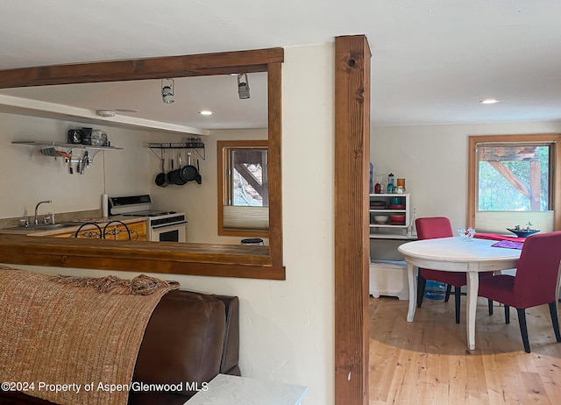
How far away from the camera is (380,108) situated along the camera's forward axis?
4262 mm

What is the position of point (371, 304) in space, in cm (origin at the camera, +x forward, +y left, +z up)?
(514, -99, -111)

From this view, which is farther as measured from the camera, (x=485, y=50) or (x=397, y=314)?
(x=397, y=314)

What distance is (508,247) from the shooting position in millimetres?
4320

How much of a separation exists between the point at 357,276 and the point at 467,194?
4.02 m

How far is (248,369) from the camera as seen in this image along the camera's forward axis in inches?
91.7

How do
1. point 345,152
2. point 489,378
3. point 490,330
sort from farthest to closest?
point 490,330 > point 489,378 > point 345,152

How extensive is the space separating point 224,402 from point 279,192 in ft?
3.10

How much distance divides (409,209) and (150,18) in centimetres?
457

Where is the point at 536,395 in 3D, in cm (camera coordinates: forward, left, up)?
(302, -164, -124)

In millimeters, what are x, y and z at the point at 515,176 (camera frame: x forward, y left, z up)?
(5512, -2754, 303)

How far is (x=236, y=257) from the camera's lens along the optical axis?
2.30 metres

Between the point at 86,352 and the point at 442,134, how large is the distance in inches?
189

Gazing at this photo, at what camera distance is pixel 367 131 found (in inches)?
84.7

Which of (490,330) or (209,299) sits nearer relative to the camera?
(209,299)

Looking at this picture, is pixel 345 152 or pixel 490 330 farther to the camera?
pixel 490 330

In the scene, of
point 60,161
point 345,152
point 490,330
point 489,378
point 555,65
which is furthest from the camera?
point 60,161

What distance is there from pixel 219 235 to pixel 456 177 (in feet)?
10.4

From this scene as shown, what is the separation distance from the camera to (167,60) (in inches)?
92.3

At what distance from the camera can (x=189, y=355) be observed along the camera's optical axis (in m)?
1.96

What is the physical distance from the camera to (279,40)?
208 cm

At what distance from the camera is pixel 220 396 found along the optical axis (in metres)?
1.79

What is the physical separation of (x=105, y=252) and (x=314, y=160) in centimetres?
124
